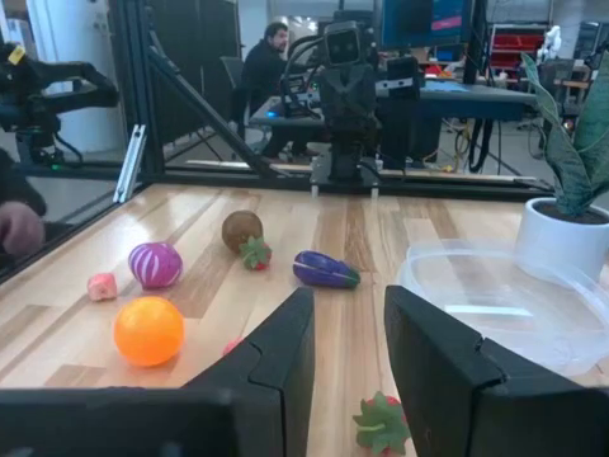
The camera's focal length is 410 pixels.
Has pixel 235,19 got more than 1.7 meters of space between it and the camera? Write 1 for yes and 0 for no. 1
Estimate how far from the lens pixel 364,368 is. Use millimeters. Approximately 332 millimeters.
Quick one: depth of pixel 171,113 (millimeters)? Approximately 760 millimeters.
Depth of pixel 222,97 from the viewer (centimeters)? Approximately 408.4 centimeters.
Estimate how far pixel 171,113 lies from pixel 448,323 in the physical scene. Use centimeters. Approximately 76.7 centimeters.
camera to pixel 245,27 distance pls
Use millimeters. Approximately 4276 millimeters.
